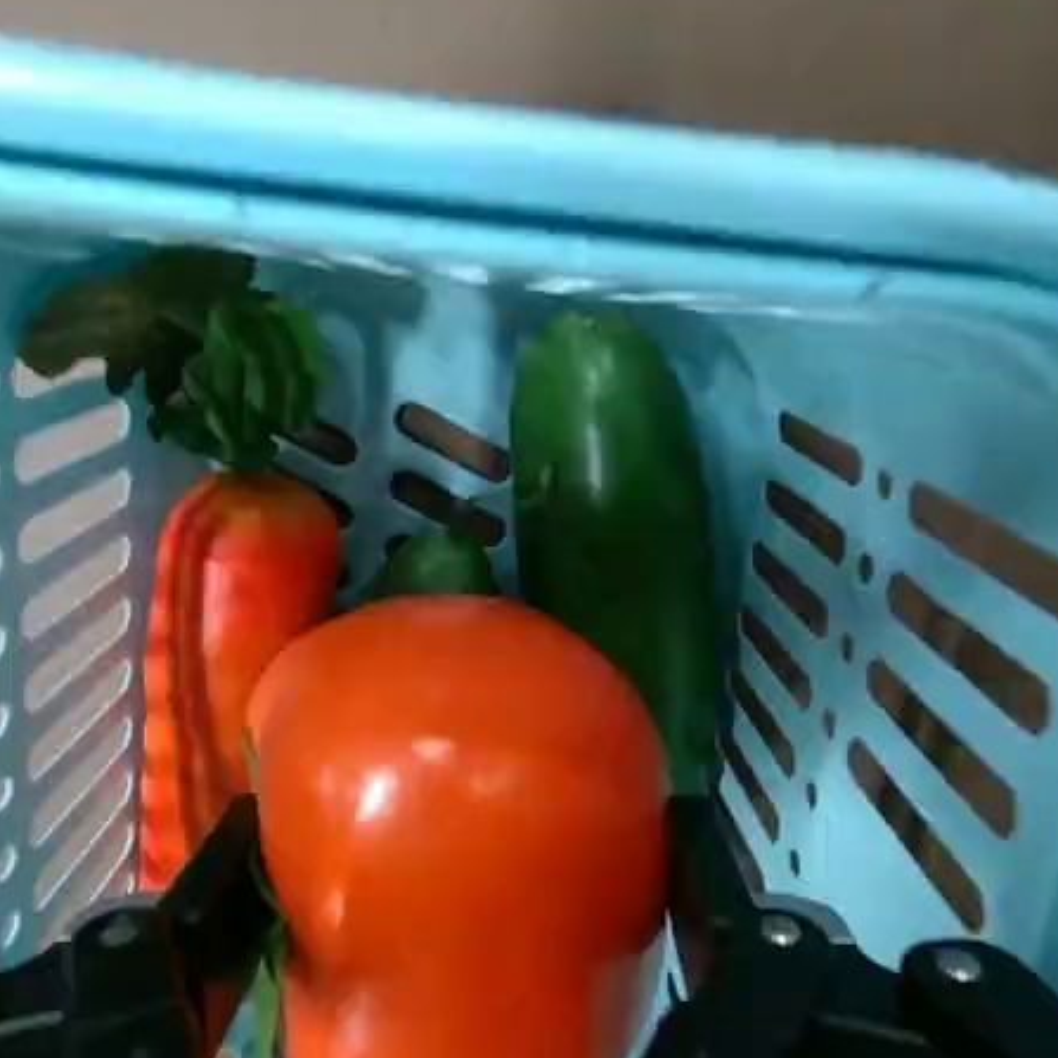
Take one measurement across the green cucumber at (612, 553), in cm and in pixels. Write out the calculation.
Actual span: about 4.5 cm
Edge pixels: (519, 561), (713, 546)
Apparent span = sqrt((713 - 519)^2 + (561 - 546)^2) = 195 px
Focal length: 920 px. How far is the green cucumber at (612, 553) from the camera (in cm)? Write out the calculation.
Distance = focal length * actual span / apparent span = 920 * 4.5 / 195 = 21.2 cm
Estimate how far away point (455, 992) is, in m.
0.109
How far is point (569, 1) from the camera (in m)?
0.209
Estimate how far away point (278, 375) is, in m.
0.208
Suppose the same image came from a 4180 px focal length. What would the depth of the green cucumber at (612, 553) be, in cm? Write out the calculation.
Distance = focal length * actual span / apparent span = 4180 * 4.5 / 195 = 96.5 cm
